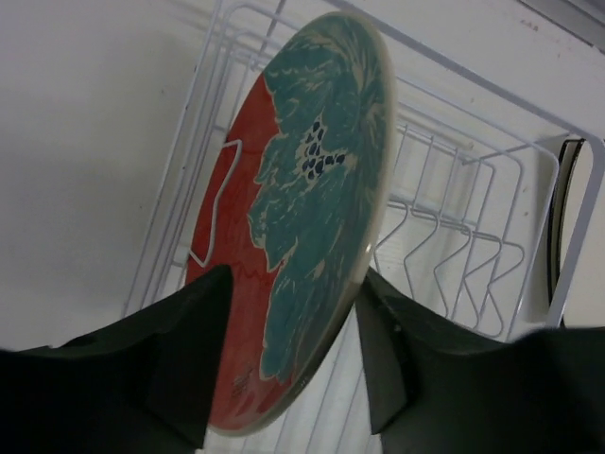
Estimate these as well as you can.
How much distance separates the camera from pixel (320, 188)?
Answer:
13.8 cm
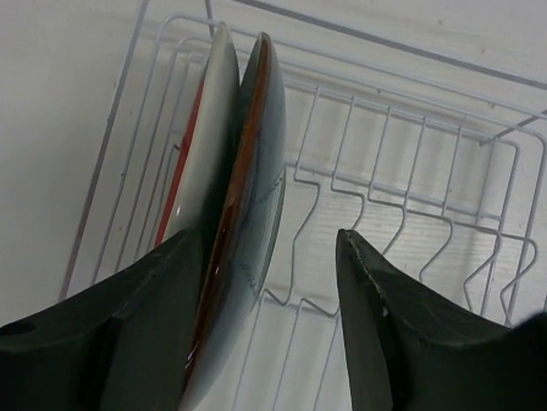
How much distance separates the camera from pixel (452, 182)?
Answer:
39.1 cm
